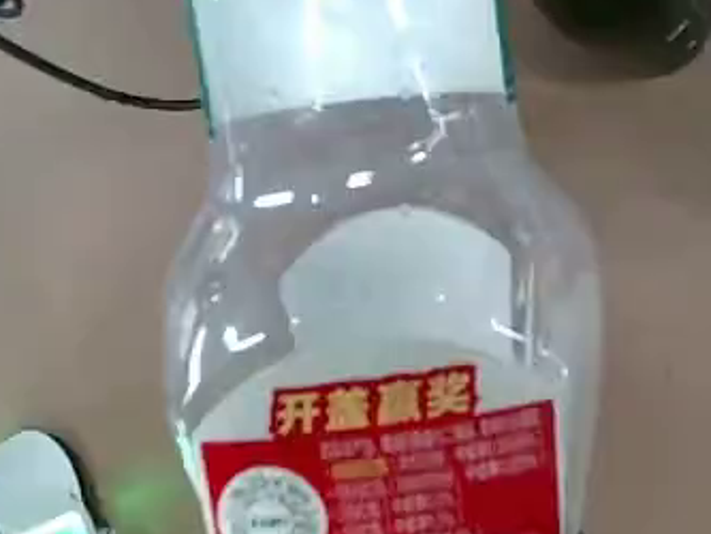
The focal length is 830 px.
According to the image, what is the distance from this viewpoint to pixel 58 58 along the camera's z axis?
2.935ft

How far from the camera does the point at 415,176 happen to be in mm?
98

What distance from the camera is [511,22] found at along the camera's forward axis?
0.608 meters

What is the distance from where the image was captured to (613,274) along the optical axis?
576 millimetres

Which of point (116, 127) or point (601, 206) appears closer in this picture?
point (601, 206)

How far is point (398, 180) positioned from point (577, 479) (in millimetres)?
42

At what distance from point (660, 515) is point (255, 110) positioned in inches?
21.83

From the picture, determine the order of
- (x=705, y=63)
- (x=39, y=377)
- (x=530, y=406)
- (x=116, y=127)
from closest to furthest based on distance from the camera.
(x=530, y=406) < (x=705, y=63) < (x=116, y=127) < (x=39, y=377)

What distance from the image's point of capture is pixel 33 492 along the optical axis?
33.88 inches

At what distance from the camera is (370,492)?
94 mm

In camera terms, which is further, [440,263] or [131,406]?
[131,406]

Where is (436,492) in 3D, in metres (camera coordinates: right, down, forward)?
(0.009, 0.025, 0.094)

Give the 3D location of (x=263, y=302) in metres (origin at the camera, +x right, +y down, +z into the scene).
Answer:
(-0.010, 0.004, 0.098)

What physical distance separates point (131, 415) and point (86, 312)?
116 millimetres

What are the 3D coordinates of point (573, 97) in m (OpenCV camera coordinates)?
(0.159, -0.124, 0.585)

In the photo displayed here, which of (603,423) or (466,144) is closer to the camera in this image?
(466,144)

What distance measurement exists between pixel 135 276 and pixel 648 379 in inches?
20.00

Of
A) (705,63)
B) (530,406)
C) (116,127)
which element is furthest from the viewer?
(116,127)

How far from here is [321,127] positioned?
3.90 inches

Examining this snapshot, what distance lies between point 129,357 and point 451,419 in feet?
2.632

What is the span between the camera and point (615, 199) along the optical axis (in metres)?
0.572

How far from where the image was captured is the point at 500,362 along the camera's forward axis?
0.093 metres

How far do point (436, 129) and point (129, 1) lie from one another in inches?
31.71
